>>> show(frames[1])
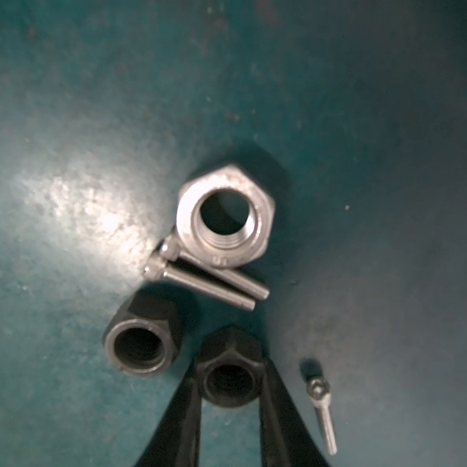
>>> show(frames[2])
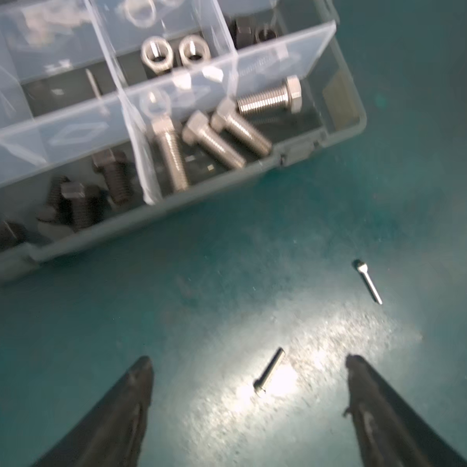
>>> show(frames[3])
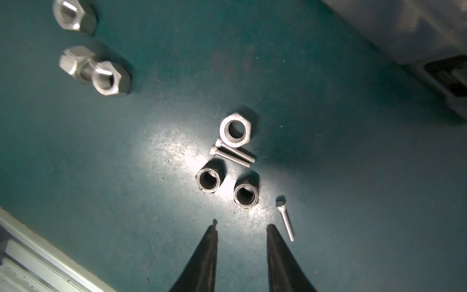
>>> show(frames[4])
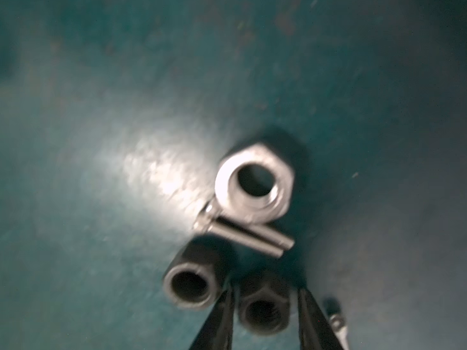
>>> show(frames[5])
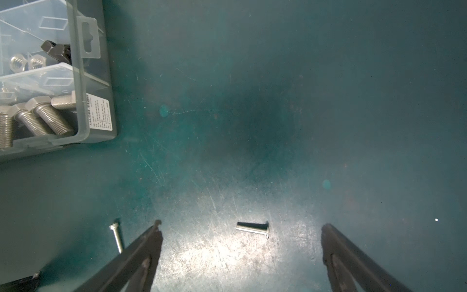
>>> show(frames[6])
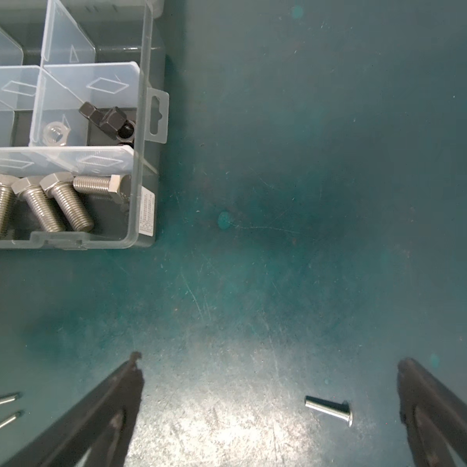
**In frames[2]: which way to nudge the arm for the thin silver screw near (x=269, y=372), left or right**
Right

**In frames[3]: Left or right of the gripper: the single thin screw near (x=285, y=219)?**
Right

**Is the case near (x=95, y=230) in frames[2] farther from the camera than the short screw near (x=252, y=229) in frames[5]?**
Nope

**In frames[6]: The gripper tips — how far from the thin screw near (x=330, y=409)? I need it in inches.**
6 in

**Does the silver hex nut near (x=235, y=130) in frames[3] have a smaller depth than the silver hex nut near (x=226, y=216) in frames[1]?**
Nope

